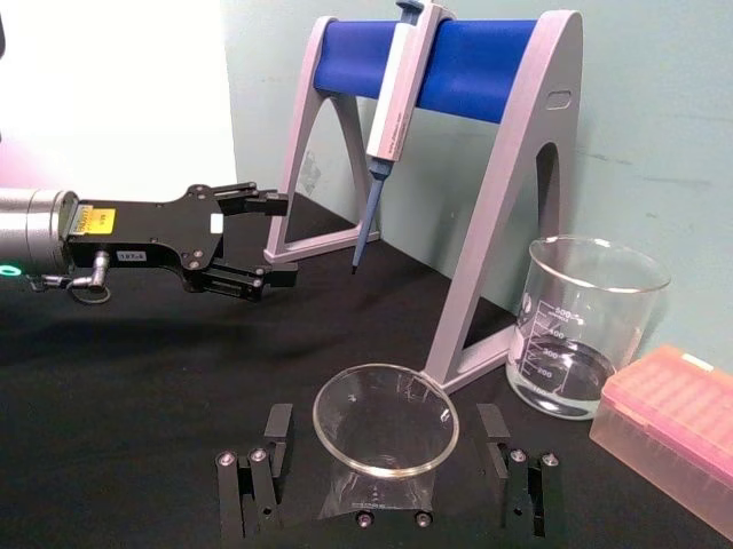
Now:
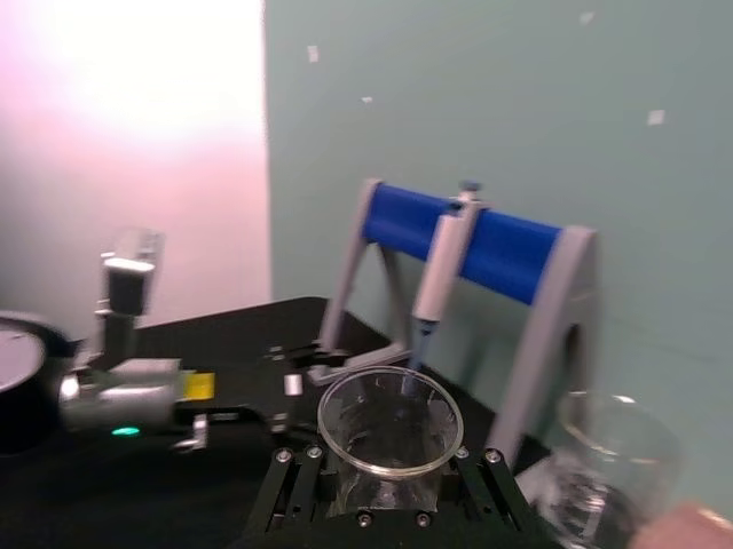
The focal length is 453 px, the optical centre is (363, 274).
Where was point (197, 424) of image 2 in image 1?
[97, 262]
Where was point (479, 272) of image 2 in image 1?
[440, 97]
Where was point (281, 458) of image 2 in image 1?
on the gripper
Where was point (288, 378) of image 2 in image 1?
[210, 217]
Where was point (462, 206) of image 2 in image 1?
[418, 9]
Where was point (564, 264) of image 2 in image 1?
[539, 59]
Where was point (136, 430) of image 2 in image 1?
[20, 271]
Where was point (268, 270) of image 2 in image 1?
[231, 171]
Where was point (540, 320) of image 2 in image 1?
[508, 136]
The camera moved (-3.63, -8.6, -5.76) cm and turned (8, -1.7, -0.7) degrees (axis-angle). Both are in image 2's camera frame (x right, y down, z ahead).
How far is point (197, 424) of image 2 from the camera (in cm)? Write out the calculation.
Match in image 1: (97, 262)
Lens distortion: small
With the camera's turn undone = (97, 262) rotated by (-8, 1.7, 0.7) degrees = (113, 322)
Shift in y = 322 − 424 = -102 px
Pixels from centre = 322 − 274 = 48 px
Depth = (focal length × move down − pixels from centre × move ahead) ÷ shift = (453 × (-8.6) − 48 × (-5.76)) ÷ (-102) = (-3895.8 − (-276.48)) ÷ (-102) = -3619.32 ÷ (-102) = 35.5 cm
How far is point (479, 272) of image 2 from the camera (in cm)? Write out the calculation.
Match in image 1: (440, 97)
Lens distortion: small
With the camera's turn undone = (440, 97) rotated by (-8, 1.7, 0.7) degrees = (452, 167)
Shift in y = 167 − 272 = -105 px
Pixels from centre = 167 − 274 = -107 px
Depth = (focal length × move down − pixels from centre × move ahead) ÷ shift = (453 × (-8.6) − (-107) × (-5.76)) ÷ (-105) = (-3895.8 − 616.32) ÷ (-105) = -4512.12 ÷ (-105) = 43.0 cm
